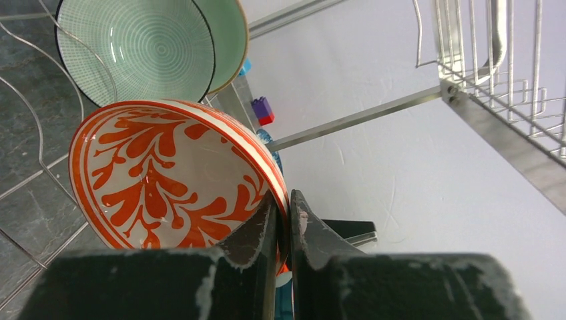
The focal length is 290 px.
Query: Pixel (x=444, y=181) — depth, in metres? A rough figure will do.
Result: 0.69 metres.
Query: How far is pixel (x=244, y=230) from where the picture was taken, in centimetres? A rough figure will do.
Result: Its depth is about 9 centimetres.
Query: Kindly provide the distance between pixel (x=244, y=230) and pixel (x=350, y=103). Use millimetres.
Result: Close to 648 millimetres.
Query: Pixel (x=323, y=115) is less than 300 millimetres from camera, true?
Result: no
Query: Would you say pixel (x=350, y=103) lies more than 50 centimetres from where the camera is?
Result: yes
